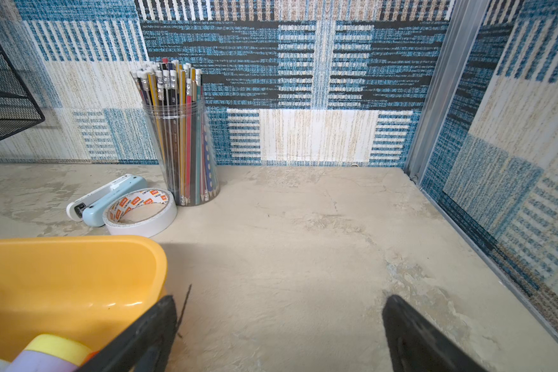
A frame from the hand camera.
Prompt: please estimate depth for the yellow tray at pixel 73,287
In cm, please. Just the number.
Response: 21.4

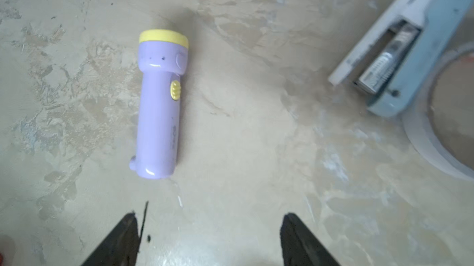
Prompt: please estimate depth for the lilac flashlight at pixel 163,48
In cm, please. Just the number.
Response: 19.6

